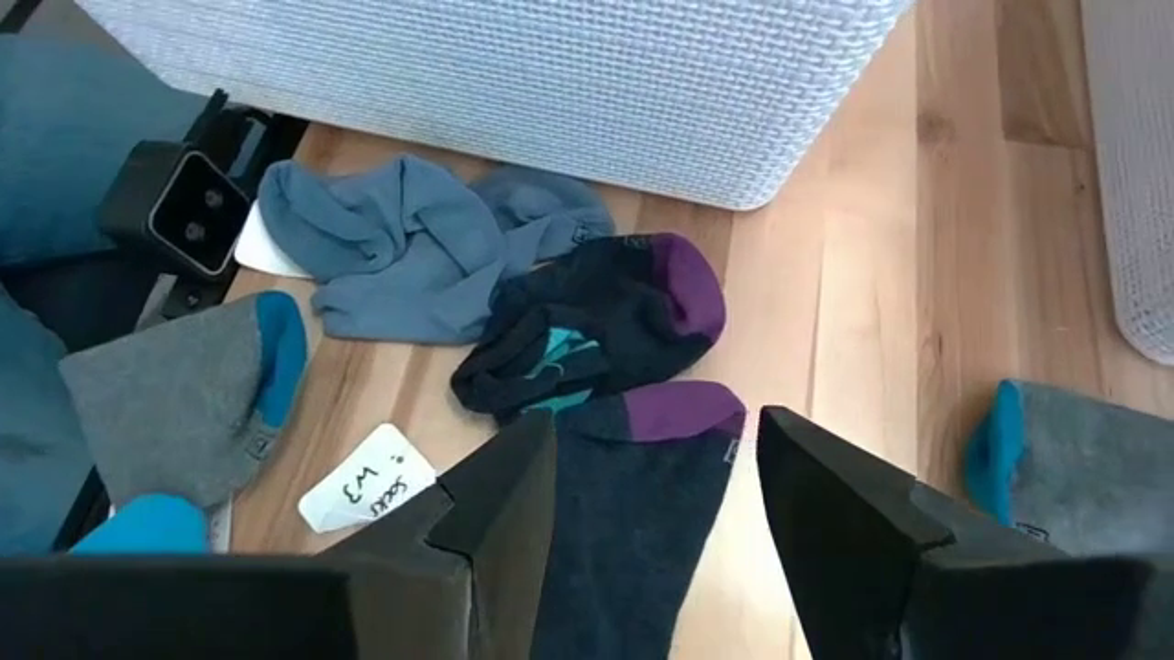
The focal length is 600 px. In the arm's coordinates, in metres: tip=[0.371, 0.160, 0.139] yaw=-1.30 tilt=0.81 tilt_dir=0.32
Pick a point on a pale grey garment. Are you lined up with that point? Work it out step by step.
Pale grey garment: pixel (1094, 470)
Spot straight below the gripper: (640, 531)
Error right in the picture ≈ 0.178 m
Error up in the picture ≈ 0.021 m
Picture right, in the arm's axes = (cos(yaw), sin(yaw)) = (cos(-1.30), sin(-1.30)) = (0.267, -0.964)
Picture up, in the arm's axes = (-sin(yaw), cos(yaw)) = (0.964, 0.267)
Move = error right · picture right + error up · picture up = 0.178 · (0.267, -0.964) + 0.021 · (0.964, 0.267) = (0.068, -0.166) m
Target = tip + move = (0.371, 0.160) + (0.068, -0.166) = (0.439, -0.006) m
Distance to move = √(0.068² + (-0.166)²) = 0.179 m
Lined up (within 0.02 m)? 0.179 ≥ 0.02, so no
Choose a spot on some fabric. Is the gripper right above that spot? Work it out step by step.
Fabric: pixel (406, 241)
Spot straight below the gripper: (640, 531)
Error right in the picture ≈ -0.104 m
Error up in the picture ≈ 0.126 m
Picture right, in the arm's axes = (cos(yaw), sin(yaw)) = (cos(-1.30), sin(-1.30)) = (0.267, -0.964)
Picture up, in the arm's axes = (-sin(yaw), cos(yaw)) = (0.964, 0.267)
Move = error right · picture right + error up · picture up = -0.104 · (0.267, -0.964) + 0.126 · (0.964, 0.267) = (0.094, 0.134) m
Target = tip + move = (0.371, 0.160) + (0.094, 0.134) = (0.465, 0.294) m
Distance to move = √(0.094² + 0.134²) = 0.164 m
Lined up (within 0.02 m)? 0.164 ≥ 0.02, so no
